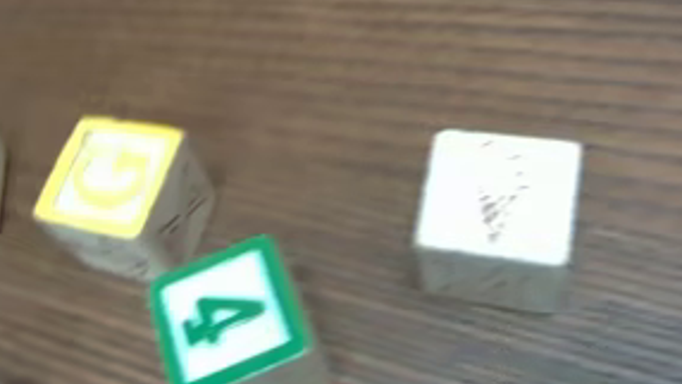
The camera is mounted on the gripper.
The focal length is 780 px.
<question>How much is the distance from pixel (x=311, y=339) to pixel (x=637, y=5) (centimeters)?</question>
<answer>13.8 cm</answer>
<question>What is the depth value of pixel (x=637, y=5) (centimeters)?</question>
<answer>Estimated at 22.3 cm.</answer>
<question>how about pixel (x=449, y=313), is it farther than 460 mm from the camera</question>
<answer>No.</answer>
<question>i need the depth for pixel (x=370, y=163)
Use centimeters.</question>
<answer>It's roughly 21.0 cm from the lens.</answer>
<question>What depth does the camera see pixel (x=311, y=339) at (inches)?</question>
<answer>Roughly 6.2 in from the viewpoint.</answer>
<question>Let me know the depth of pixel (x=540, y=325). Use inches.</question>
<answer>Pixel (x=540, y=325) sits about 7.2 in away.</answer>
